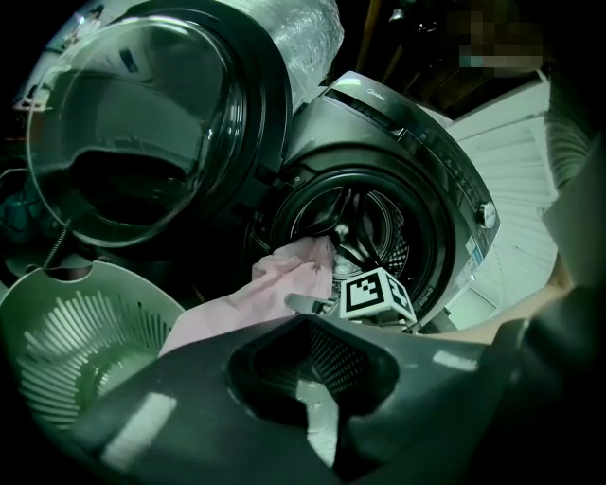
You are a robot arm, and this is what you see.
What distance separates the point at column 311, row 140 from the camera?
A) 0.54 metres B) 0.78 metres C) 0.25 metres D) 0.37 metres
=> C
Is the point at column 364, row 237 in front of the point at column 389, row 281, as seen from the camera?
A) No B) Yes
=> A
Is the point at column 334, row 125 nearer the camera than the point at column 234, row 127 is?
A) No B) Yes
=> A
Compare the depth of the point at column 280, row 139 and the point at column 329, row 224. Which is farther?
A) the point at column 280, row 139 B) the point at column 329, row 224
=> B
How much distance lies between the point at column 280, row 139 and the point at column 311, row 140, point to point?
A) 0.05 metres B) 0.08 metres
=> B
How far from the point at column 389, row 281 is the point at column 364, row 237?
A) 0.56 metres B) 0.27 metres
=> A
